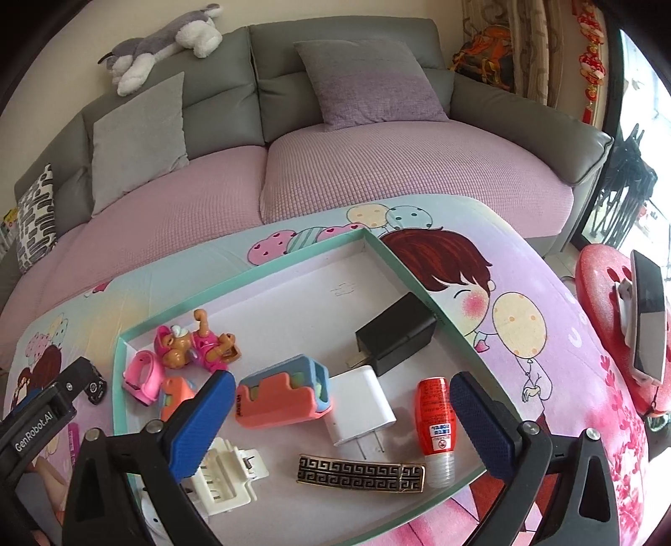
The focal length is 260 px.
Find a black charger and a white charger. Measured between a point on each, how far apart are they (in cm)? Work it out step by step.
Black charger: at (396, 334), depth: about 16.4 cm
White charger: at (361, 405), depth: about 14.7 cm
Difference across the image: about 4.8 cm
Depth difference = 16.4 - 14.7 = 1.7 cm
Straight-line distance = sqrt(difference across the image^2 + depth difference^2) = sqrt(4.8^2 + 1.7^2) = 5.1 cm
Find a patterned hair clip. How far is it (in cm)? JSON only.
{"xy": [361, 473], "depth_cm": 13.0}
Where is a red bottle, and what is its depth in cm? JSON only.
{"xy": [435, 416], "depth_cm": 14.4}
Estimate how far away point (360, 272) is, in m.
0.252
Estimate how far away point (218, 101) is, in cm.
60.8
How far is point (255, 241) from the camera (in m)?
0.303
